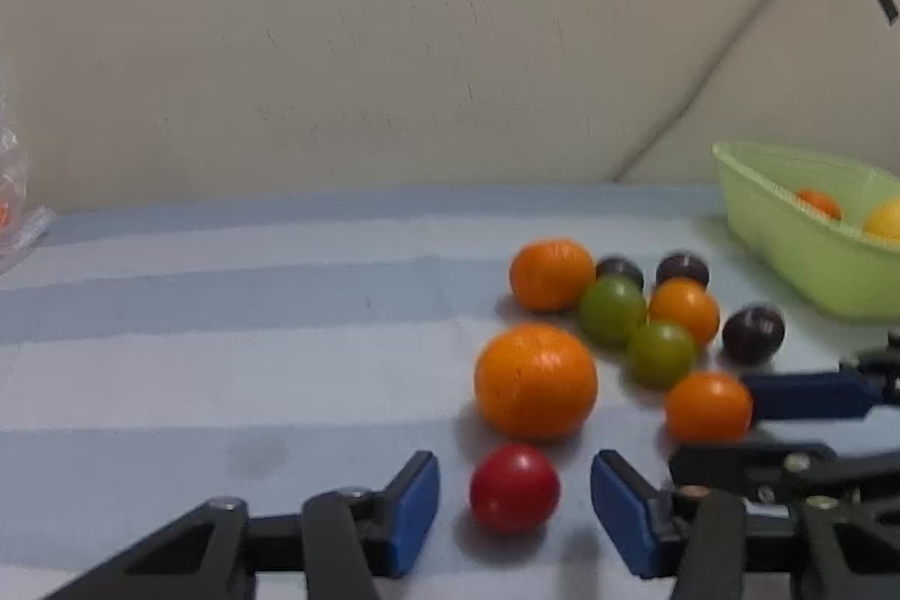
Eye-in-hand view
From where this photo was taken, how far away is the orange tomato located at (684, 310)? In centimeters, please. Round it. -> 23 centimeters.
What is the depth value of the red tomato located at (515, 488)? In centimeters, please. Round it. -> 15 centimeters.
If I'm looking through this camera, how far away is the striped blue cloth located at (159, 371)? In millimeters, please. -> 200 millimeters.
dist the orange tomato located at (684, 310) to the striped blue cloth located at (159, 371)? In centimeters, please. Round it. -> 21 centimeters.
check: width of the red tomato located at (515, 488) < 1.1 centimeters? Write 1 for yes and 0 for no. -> 0
